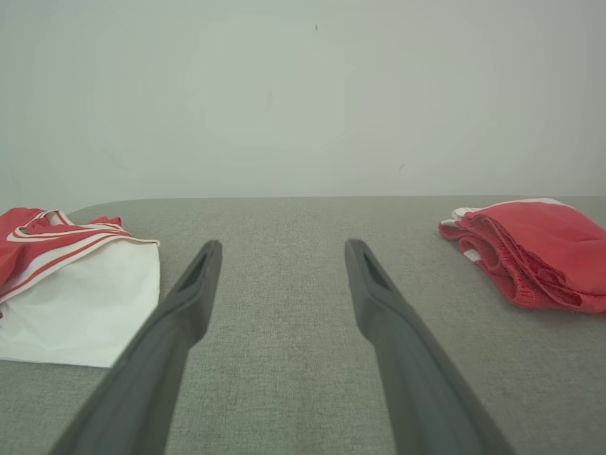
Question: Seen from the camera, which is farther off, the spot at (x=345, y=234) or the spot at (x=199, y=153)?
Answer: Comparing the spot at (x=199, y=153) and the spot at (x=345, y=234), the more distant object is the spot at (x=199, y=153).

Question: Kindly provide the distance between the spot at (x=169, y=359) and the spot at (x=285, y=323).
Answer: The straight-line distance between the spot at (x=169, y=359) and the spot at (x=285, y=323) is 18.6 cm.

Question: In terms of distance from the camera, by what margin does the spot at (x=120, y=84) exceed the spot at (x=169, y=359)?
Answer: The difference in camera distance, the spot at (x=120, y=84) minus the spot at (x=169, y=359), is 49.5 cm.

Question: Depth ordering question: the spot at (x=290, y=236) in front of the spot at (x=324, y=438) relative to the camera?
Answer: No.

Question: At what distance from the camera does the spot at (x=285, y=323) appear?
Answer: The spot at (x=285, y=323) sits 24.4 cm from the camera.

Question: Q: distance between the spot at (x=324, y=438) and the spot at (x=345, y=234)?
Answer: The Euclidean distance from the spot at (x=324, y=438) to the spot at (x=345, y=234) measures 22.6 cm.

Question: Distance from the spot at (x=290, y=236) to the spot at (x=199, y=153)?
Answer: The actual distance between the spot at (x=199, y=153) and the spot at (x=290, y=236) is close to 37.0 cm.

